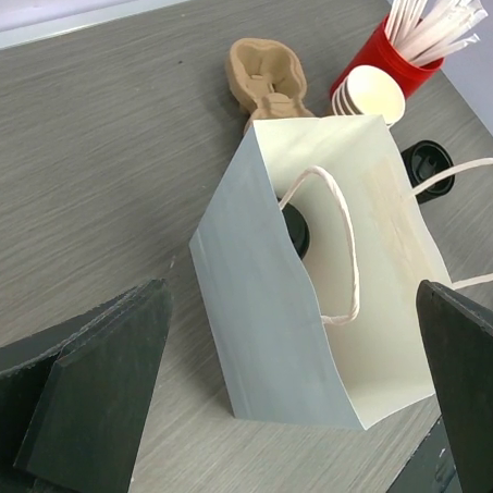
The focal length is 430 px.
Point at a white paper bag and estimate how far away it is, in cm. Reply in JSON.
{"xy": [295, 368], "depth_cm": 30.6}
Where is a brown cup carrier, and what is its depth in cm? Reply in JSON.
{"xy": [266, 78], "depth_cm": 62.8}
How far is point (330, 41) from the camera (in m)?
0.75
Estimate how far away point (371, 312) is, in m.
0.40
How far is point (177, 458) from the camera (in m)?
0.43
